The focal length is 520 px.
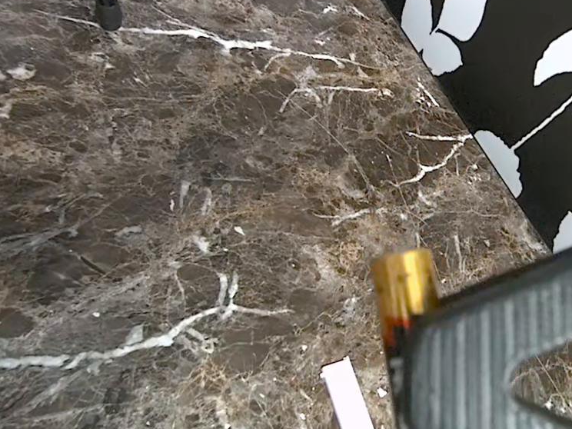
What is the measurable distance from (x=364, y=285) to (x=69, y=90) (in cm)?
25.8

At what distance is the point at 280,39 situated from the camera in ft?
1.858

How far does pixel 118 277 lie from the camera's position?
1.205 feet

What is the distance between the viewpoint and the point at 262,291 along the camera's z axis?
401mm

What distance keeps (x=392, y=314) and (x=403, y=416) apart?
0.015 m

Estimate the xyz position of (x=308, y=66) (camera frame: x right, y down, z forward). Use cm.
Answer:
(2.7, -14.9, 56.2)

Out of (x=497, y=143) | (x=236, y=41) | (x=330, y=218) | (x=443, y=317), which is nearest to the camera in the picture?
(x=443, y=317)

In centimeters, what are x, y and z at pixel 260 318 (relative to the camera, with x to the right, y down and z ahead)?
(-1.4, 6.8, 38.8)

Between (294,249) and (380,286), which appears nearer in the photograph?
(380,286)

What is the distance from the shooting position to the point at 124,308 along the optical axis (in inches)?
14.10

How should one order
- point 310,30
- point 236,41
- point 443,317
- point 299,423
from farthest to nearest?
point 310,30, point 236,41, point 299,423, point 443,317

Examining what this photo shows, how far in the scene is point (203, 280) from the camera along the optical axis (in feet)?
1.274

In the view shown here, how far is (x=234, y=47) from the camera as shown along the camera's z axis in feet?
1.730

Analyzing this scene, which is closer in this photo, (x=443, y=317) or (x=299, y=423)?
(x=443, y=317)

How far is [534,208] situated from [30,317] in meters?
0.571

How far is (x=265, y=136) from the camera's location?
48.3 cm

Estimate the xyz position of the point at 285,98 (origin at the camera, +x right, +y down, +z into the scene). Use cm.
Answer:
(0.3, -10.6, 52.0)

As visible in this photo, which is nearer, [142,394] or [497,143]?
[142,394]

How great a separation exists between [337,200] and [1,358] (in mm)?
258

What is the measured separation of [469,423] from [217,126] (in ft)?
1.357

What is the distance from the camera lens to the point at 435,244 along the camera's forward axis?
1.644 feet

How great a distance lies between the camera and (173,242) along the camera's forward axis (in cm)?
39.3

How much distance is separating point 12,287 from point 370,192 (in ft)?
0.931
